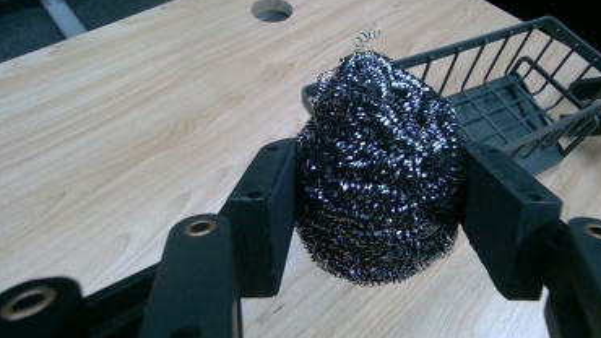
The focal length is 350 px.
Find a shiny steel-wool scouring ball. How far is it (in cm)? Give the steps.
Location: (382, 169)
Opposite edges: (379, 283), (383, 56)
Apparent span = sqrt((383 - 379)^2 + (283 - 56)^2) = 227 px
Physical span: about 6.0 cm
Distance = focal length * physical span / apparent span = 350 * 6.0 / 227 = 9.3 cm
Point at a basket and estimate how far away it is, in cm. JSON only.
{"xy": [509, 75], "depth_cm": 34.0}
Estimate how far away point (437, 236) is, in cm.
9.0
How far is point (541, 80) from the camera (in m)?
0.40
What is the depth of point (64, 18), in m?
1.25
